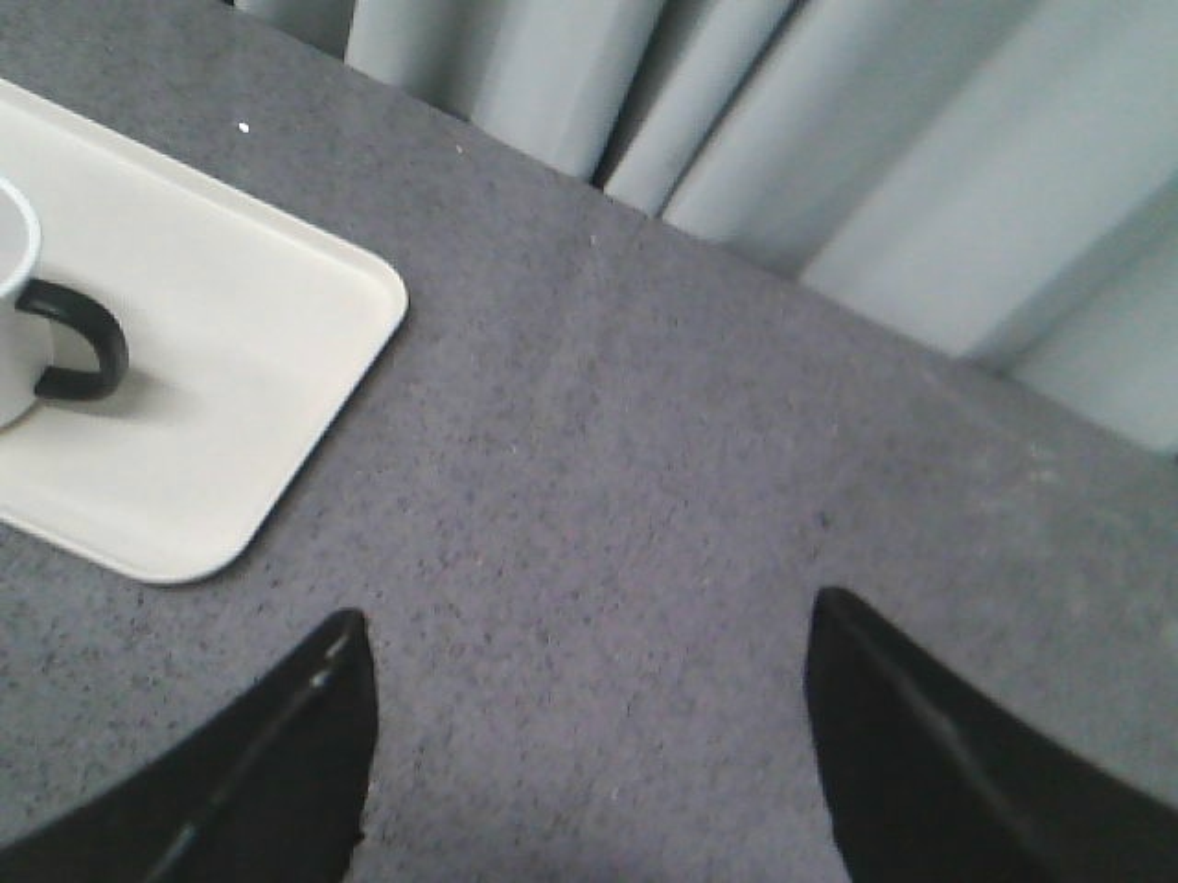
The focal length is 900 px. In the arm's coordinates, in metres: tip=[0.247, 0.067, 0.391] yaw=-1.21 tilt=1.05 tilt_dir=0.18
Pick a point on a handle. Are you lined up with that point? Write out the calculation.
Handle: at (43, 298)
Spot straight below the gripper: below the picture
Gap right in the picture: about -0.162 m
Gap up in the picture: about 0.205 m
Picture right, in the arm's axes = (cos(yaw), sin(yaw)) = (cos(-1.21), sin(-1.21)) = (0.353, -0.936)
Picture up, in the arm's axes = (-sin(yaw), cos(yaw)) = (0.936, 0.353)
Move = gap right * picture right + gap up * picture up = -0.162 * (0.353, -0.936) + 0.205 * (0.936, 0.353) = (0.135, 0.224) m
New position = tip + move = (0.247, 0.067) + (0.135, 0.224) = (0.382, 0.291) m
Length of the move = sqrt(0.135^2 + 0.224^2) = 0.262 m
Lined up (within 0.02 m)? 0.262 >= 0.02, so no
